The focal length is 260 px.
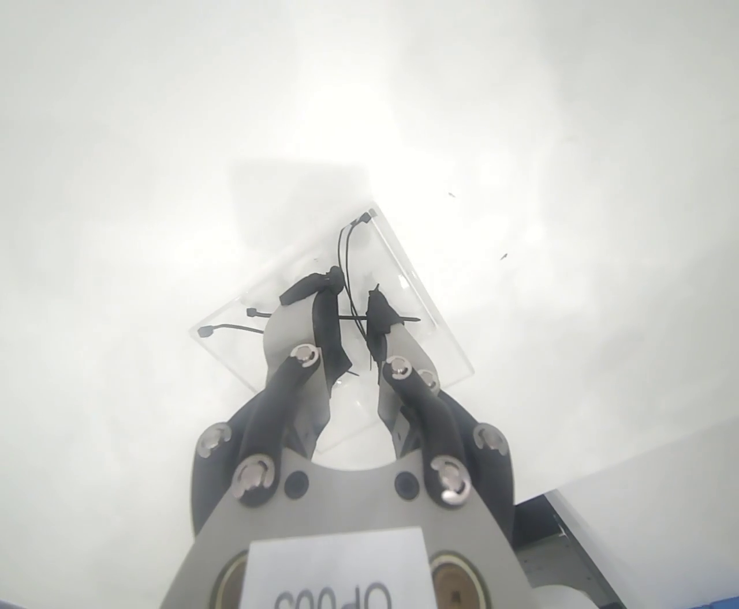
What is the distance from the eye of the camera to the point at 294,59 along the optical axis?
10.8cm

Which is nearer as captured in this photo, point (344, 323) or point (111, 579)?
point (344, 323)

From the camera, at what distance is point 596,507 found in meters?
0.38

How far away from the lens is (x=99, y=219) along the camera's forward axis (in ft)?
0.42

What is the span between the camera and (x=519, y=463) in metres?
0.21

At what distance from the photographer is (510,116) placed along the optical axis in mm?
120

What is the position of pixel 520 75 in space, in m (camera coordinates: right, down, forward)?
(0.073, -0.100, 0.114)

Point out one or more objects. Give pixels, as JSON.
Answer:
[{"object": "black zip tie", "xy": [347, 255]}, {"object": "clear tray", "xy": [444, 345]}]

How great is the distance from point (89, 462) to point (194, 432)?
0.09 m

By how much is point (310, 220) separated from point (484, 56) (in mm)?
103

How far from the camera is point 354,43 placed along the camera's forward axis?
10.7 cm

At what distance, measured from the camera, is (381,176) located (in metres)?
0.13

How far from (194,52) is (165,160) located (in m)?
0.04

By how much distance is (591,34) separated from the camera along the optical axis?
0.359 feet

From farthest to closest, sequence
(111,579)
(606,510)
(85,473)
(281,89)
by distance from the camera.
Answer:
(606,510), (111,579), (85,473), (281,89)

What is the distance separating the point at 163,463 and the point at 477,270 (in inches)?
10.16

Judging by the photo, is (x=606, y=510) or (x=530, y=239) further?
(x=606, y=510)

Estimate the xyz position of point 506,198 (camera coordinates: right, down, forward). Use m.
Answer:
(0.078, -0.054, 0.133)
